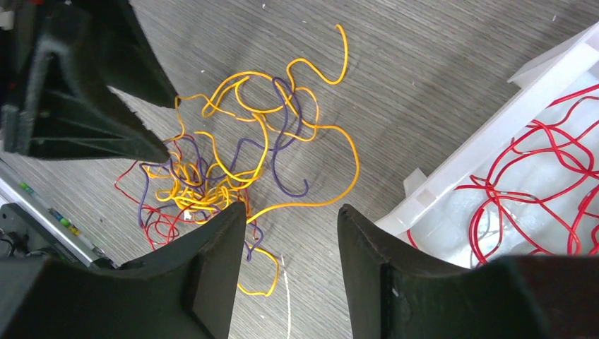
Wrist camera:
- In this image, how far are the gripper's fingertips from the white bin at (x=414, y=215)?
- 6.0 centimeters
